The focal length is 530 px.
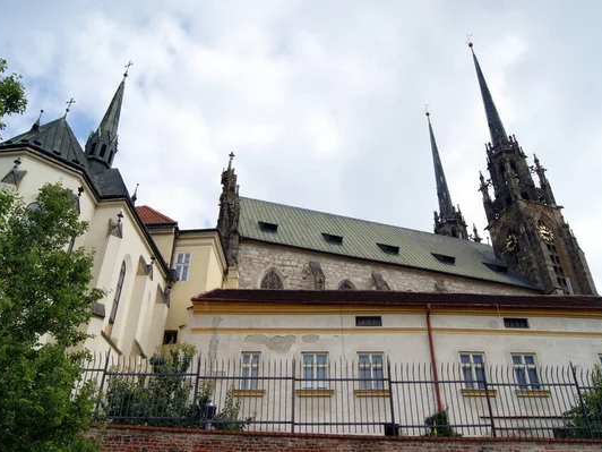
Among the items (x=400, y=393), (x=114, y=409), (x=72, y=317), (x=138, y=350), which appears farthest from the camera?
(x=138, y=350)

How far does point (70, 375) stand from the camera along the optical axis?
28.9ft

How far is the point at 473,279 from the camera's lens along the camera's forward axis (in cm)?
3453

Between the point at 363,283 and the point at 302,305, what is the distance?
14.1 metres

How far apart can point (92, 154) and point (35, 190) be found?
33.3 ft

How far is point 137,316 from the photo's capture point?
19.6m

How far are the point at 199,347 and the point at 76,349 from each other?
3565 mm

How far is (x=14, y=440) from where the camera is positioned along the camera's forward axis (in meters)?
8.06

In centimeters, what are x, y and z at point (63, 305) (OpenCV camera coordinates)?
(-426, 142, 952)

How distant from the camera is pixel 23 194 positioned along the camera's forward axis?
17067 millimetres

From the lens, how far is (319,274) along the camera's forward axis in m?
28.6

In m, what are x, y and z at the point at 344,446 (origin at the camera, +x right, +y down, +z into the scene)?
(0.90, 4.57, 10.91)

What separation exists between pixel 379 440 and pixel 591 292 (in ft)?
111

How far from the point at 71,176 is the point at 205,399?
33.6ft

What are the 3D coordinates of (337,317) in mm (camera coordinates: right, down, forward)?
(1190, 2962, 17035)

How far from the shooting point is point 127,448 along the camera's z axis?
416 inches

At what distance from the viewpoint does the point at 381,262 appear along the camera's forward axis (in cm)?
3207

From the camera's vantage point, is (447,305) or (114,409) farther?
(447,305)

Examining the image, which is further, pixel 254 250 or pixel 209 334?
pixel 254 250

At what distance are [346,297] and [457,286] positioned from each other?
58.9ft

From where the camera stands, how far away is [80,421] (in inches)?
333

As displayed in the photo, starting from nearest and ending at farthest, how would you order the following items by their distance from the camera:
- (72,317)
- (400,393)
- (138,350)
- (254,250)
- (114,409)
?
(72,317) → (114,409) → (400,393) → (138,350) → (254,250)
